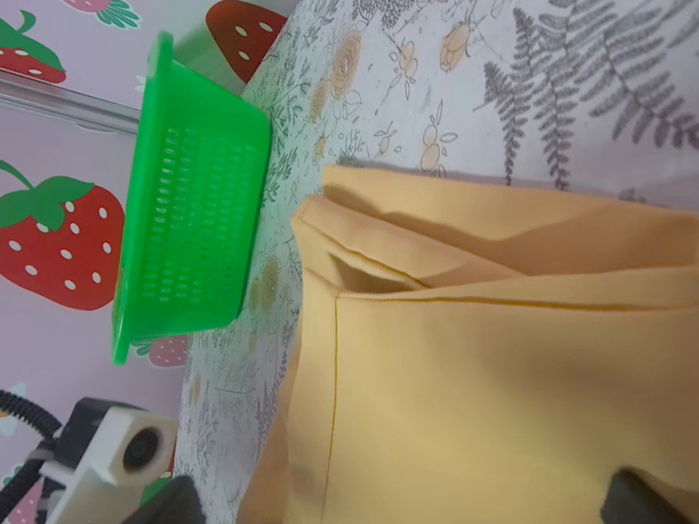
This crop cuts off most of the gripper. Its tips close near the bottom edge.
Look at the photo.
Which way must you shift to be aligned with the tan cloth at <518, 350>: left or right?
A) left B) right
B
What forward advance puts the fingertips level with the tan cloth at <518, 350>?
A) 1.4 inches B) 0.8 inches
A
